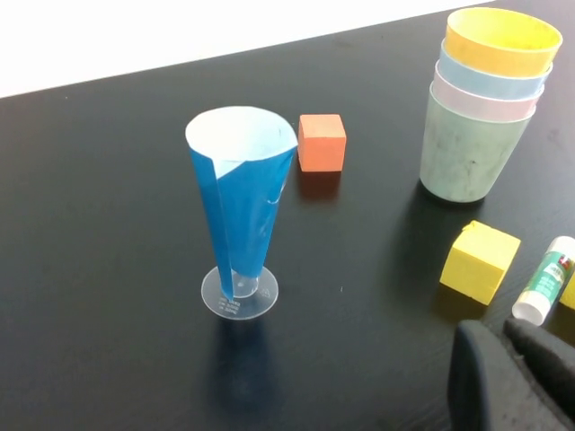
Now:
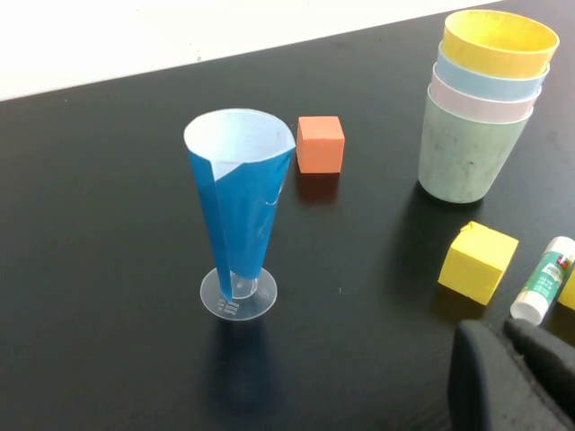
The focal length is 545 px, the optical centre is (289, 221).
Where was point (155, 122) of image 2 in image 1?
[156, 120]
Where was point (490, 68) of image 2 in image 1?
[493, 67]
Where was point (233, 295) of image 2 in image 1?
[234, 294]
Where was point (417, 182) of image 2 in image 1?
[418, 181]
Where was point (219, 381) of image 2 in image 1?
[220, 380]
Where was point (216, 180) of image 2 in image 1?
[218, 178]
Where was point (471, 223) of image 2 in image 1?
[473, 222]
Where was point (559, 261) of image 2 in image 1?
[561, 261]
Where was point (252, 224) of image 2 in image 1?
[253, 222]
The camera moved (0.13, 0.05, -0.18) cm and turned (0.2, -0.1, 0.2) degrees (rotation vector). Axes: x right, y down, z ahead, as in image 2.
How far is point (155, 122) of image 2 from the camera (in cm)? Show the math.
In image 1: (156, 120)
Lens distortion: small
With the camera's turn undone = (156, 120) rotated by (-0.2, 0.1, -0.2) degrees = (157, 122)
Parallax in x = 157 - 155 = 2 px, too small to triangulate
Depth by eye ≈ 55.3 cm
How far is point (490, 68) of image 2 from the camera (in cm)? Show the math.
In image 1: (493, 67)
Lens distortion: small
With the camera's turn undone = (493, 67) rotated by (-0.2, 0.1, -0.2) degrees = (493, 68)
Parallax in x = 493 - 490 = 3 px, too small to triangulate
Depth by eye ≈ 38.2 cm
